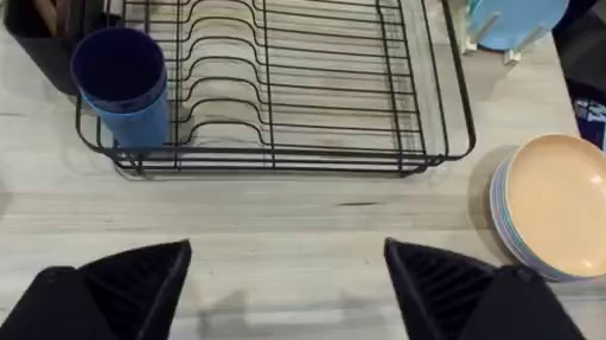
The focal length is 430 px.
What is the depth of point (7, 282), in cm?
42.9
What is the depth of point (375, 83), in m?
0.573
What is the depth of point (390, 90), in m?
0.573
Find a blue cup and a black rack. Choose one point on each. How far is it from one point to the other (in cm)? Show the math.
Blue cup: at (116, 59), depth ≈ 37.4 cm
Black rack: at (308, 78), depth ≈ 55.8 cm
Gap across the image ≈ 18.1 cm
Depth gap = 55.8 - 37.4 = 18.4 cm
Total distance = √(gap across the image² + depth gap²) = √(18.1² + 18.4²) = 25.8 cm
